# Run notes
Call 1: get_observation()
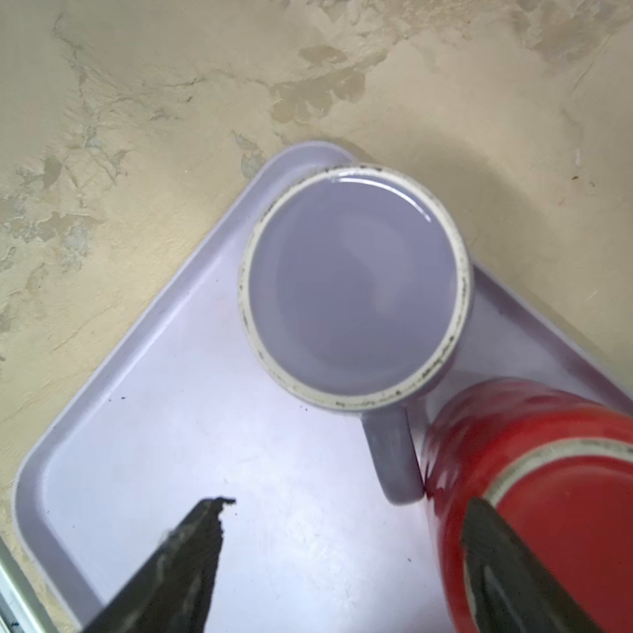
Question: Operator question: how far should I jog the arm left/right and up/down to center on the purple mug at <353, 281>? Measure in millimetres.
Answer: 5 millimetres right / 40 millimetres up

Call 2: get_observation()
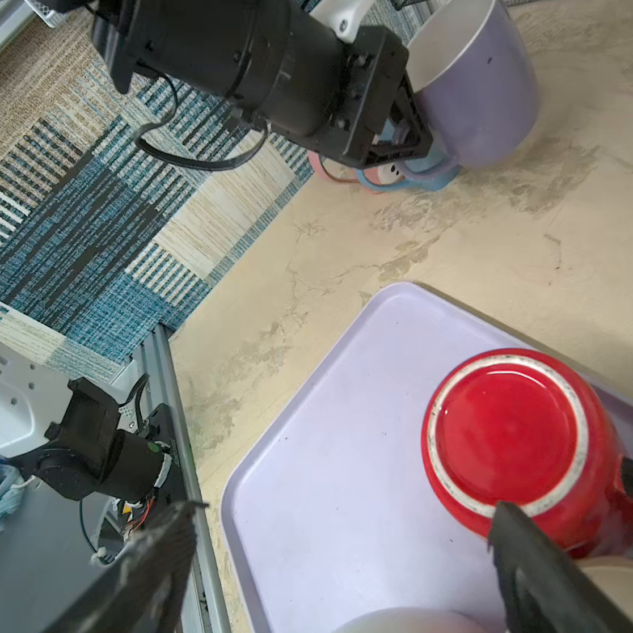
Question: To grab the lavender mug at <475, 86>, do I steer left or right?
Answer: Right

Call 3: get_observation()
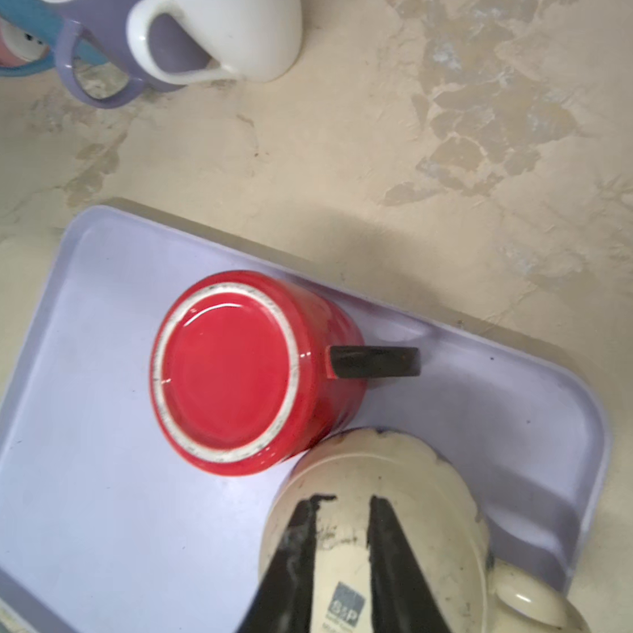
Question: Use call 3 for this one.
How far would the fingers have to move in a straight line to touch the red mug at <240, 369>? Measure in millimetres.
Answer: 82 millimetres

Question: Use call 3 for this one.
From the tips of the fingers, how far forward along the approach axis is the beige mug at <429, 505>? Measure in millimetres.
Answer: 33 millimetres

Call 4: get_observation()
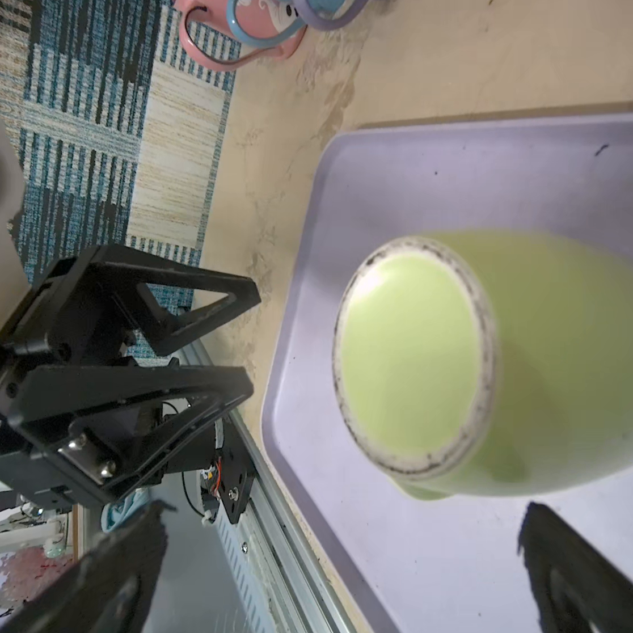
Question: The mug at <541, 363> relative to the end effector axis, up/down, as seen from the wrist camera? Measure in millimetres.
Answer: 41 millimetres up

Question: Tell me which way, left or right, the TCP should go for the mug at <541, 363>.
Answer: Right

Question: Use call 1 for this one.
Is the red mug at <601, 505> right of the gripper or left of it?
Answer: Right

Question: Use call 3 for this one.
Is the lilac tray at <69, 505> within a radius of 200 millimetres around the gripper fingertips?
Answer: No

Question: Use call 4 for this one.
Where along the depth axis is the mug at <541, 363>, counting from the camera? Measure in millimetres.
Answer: 83 millimetres

